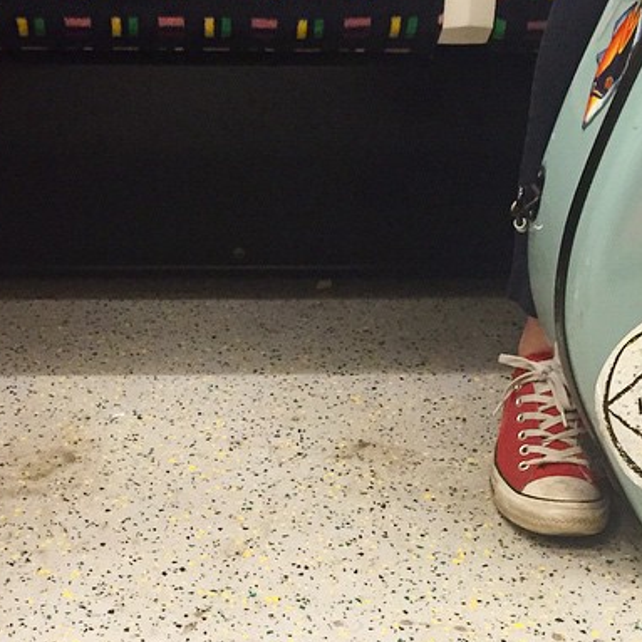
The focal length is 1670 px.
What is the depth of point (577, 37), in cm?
144.4
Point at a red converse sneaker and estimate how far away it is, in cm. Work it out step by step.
Pixel: (543, 455)
Edge pixels: (523, 357), (560, 533)
Span in the image = sqrt((560 - 523)**2 + (533 - 357)**2) = 180 px
Physical span ~ 15.3 cm
Distance from the camera = focal length * physical span / span in the image = 1670 * 15.3 / 180 = 141.9 cm
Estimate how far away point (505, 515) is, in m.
1.43
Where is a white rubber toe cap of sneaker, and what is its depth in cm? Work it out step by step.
Pixel: (562, 490)
Edge pixels: (525, 488), (600, 491)
Span in the image = sqrt((600 - 525)**2 + (491 - 488)**2) = 75 px
Physical span ~ 6.3 cm
Distance from the camera = focal length * physical span / span in the image = 1670 * 6.3 / 75 = 140.3 cm
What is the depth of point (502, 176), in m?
1.78
